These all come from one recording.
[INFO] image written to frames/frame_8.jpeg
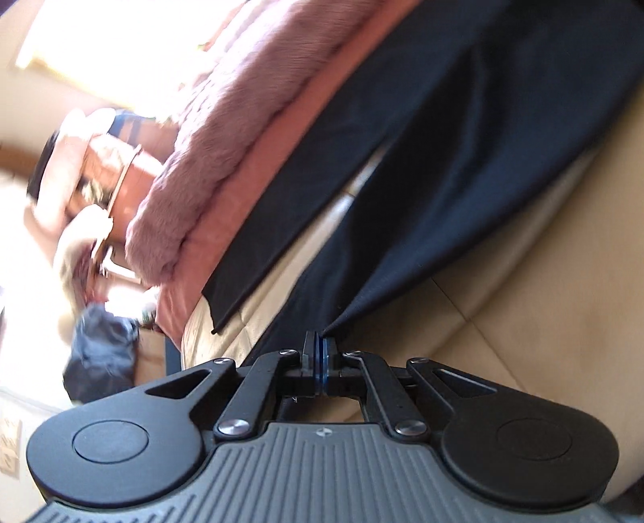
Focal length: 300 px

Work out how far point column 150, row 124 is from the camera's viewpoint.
about 170.2 cm
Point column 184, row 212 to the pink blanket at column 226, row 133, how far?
about 14.8 cm
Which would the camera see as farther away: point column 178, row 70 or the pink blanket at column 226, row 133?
point column 178, row 70
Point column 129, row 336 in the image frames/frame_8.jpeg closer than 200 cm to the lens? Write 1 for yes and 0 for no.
1
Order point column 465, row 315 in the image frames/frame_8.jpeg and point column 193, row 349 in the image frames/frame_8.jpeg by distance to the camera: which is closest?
point column 465, row 315 in the image frames/frame_8.jpeg
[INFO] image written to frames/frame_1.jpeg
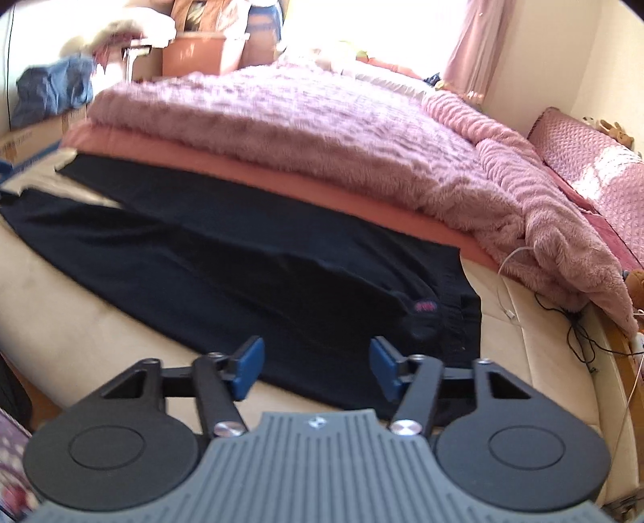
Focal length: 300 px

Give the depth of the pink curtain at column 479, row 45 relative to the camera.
about 141.2 cm
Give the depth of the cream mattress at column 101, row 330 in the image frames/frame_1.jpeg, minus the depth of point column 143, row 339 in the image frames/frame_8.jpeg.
-88.9 cm
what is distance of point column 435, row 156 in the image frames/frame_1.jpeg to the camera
about 81.2 cm
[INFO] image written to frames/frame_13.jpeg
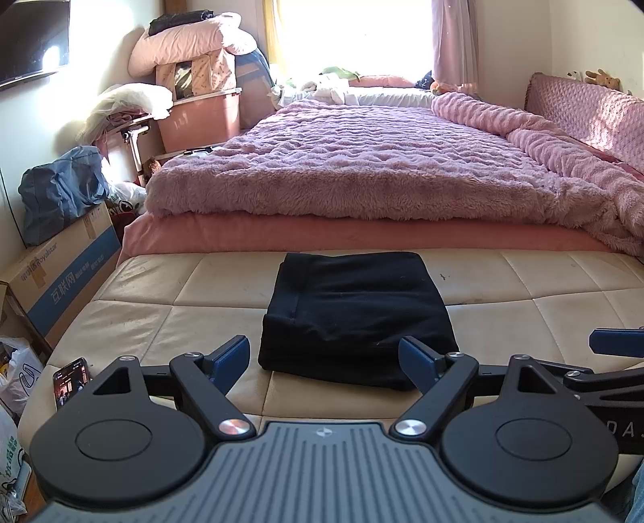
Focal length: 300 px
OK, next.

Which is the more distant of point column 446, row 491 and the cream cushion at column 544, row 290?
the cream cushion at column 544, row 290
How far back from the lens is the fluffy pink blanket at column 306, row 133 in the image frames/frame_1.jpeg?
about 56.0 cm
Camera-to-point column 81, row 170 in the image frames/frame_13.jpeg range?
about 96.7 cm
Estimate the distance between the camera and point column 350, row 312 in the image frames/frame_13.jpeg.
about 35.0 cm
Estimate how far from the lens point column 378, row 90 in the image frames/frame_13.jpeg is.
about 196.3 cm
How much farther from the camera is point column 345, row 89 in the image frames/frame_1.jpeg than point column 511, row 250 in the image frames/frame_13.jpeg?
92.2 cm
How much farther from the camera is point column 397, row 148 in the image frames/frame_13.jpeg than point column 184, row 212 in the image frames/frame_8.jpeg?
41.1 cm
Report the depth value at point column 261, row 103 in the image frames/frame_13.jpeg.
about 198.5 cm
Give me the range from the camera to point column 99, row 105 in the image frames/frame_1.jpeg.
about 56.7 cm
